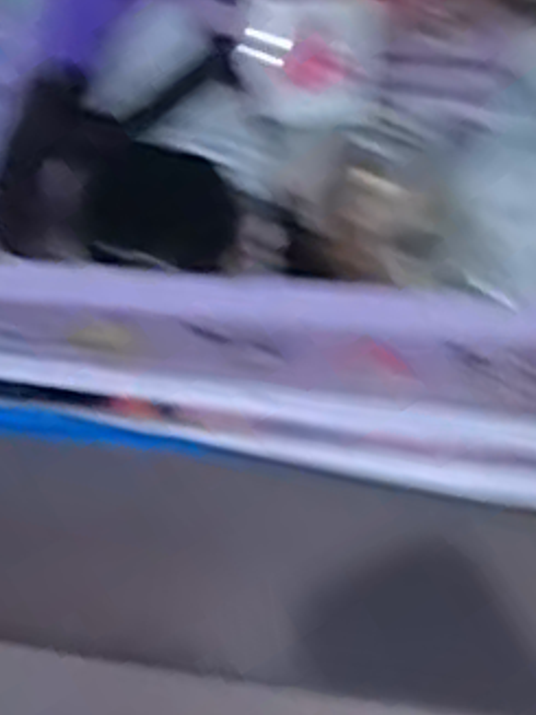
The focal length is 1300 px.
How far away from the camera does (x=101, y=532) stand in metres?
0.503

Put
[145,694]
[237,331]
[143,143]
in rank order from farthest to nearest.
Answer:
[145,694] > [143,143] > [237,331]

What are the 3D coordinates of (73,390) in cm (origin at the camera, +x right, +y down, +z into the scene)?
(-7.4, 1.2, 50.7)

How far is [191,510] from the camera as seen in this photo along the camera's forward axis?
502mm

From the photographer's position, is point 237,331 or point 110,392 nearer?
point 237,331

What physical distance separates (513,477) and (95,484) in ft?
0.529

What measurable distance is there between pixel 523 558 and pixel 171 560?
13.1 cm

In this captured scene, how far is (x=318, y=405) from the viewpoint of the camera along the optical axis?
0.486 m

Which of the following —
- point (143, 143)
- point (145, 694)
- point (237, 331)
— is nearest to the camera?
point (237, 331)

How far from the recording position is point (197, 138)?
48.1cm

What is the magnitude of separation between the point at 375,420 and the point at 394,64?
13.4 cm

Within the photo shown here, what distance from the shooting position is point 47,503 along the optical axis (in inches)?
20.10

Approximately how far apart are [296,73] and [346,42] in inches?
0.87

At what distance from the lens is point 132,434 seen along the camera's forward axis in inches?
20.10

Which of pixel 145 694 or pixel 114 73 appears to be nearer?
pixel 114 73

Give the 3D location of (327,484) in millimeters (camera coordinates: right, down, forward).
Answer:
(23, 48, 496)

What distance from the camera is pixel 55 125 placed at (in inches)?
18.22

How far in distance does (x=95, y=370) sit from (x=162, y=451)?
4.2 cm

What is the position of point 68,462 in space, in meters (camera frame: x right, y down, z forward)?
(-0.078, 0.041, 0.519)

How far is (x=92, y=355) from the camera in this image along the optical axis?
0.498 meters

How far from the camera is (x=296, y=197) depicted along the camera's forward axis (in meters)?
0.476

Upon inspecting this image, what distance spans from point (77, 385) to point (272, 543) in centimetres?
9.6
